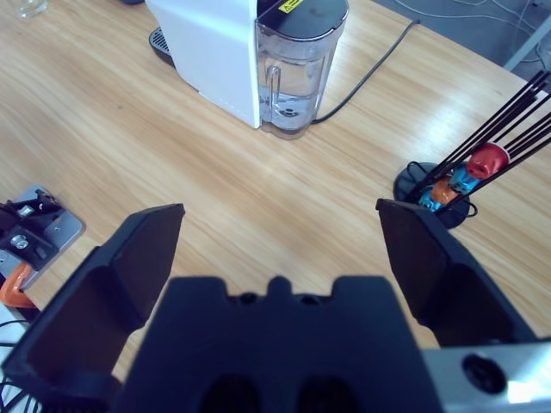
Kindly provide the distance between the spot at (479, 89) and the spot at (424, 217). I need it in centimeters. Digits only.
54.9
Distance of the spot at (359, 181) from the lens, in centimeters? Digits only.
39.2
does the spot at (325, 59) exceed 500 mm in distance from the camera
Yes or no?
No.
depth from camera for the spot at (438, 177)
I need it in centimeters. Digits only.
32.8
